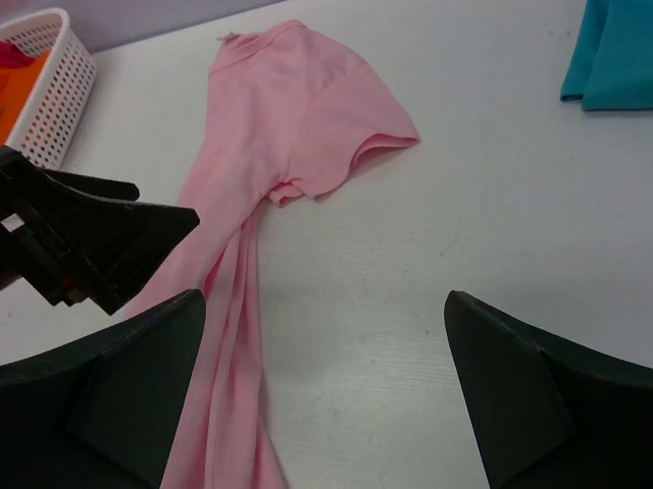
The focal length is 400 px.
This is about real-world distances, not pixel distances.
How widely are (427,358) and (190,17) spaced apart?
61.1 centimetres

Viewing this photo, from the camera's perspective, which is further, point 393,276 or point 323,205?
point 323,205

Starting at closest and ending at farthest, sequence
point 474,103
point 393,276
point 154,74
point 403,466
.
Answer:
point 403,466, point 393,276, point 474,103, point 154,74

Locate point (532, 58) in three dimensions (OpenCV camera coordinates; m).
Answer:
(0.208, -0.185, 0.398)

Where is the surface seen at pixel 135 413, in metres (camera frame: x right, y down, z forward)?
(-0.046, 0.042, 0.097)

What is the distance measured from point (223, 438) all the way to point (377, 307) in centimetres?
16.5

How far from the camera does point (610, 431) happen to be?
0.199ft

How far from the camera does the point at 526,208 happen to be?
338 millimetres

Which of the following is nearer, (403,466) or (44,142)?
(403,466)

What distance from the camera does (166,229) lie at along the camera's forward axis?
261 millimetres

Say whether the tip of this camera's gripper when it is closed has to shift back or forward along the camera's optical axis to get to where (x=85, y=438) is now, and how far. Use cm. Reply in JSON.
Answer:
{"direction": "back", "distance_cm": 7.2}

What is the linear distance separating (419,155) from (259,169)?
0.171 meters

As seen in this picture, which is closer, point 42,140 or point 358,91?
point 358,91

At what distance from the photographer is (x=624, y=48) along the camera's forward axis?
331 millimetres

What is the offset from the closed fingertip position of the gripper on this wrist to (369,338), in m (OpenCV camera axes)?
(0.041, 0.062, 0.188)

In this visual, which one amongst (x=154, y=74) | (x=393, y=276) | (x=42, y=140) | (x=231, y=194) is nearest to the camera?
(x=393, y=276)

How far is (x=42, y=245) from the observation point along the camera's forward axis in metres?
0.208

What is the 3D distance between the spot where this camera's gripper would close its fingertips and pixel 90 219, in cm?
14.9

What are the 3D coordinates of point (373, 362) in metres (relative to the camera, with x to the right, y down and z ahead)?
(0.041, 0.098, 0.329)

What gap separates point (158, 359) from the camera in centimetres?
11.1

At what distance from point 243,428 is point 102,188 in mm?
224

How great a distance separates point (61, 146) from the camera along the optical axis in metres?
0.587

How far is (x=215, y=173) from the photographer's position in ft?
1.534

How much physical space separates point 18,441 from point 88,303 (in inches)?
18.13

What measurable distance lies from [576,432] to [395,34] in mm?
497

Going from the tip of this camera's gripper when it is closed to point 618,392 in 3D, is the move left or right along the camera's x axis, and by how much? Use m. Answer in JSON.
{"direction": "right", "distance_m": 0.046}

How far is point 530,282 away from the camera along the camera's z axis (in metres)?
0.314
